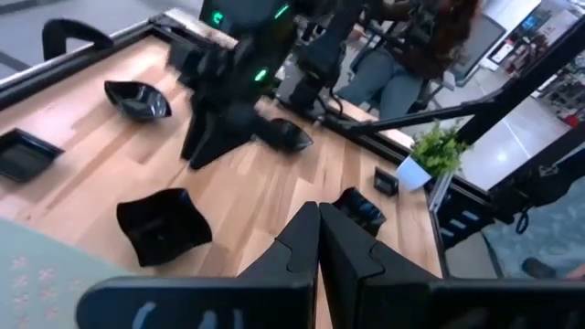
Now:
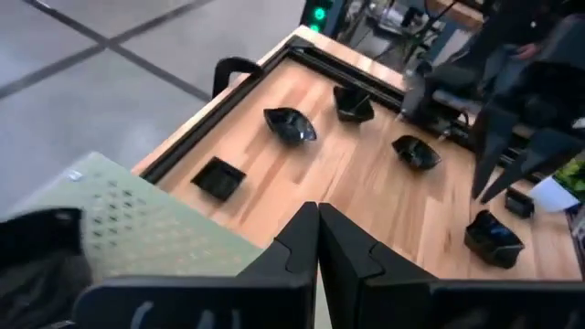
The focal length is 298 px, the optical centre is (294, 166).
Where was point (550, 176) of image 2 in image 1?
[409, 156]
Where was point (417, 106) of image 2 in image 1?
[293, 93]
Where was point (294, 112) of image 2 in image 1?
[147, 88]
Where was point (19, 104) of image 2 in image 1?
out of view
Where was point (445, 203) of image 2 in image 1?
[316, 184]
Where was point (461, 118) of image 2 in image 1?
[335, 106]
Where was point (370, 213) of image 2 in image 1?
[232, 194]
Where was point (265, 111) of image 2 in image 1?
[107, 83]
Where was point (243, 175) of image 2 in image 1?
[60, 151]
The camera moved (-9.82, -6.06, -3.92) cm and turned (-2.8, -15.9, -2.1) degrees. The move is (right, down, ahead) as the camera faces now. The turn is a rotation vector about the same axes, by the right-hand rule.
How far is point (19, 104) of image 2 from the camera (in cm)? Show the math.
Match in image 1: out of view, so can't triangulate
Estimated depth ≈ 143.4 cm
